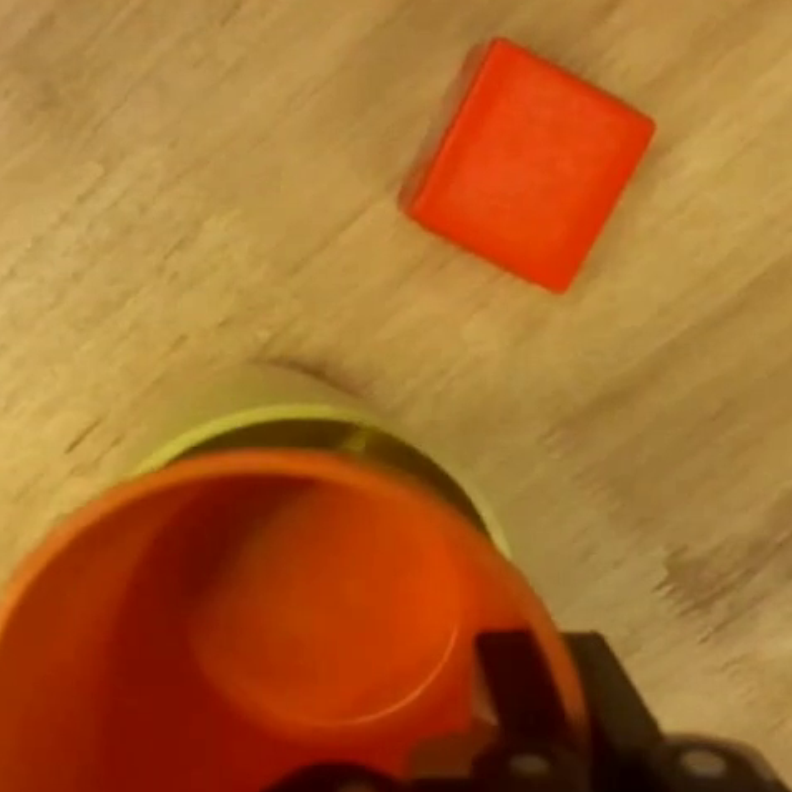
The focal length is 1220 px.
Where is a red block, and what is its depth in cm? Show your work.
Location: (515, 190)
Endpoints: (450, 124), (612, 211)
Apparent size = sqrt((612 - 450)^2 + (211 - 124)^2) = 184 px
Real size: about 3.6 cm
Depth = focal length * real size / apparent size = 1220 * 3.6 / 184 = 23.9 cm
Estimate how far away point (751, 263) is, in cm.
27.1
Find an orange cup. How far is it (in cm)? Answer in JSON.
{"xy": [241, 613], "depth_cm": 22.2}
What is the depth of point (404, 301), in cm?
27.3
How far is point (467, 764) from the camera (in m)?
0.140
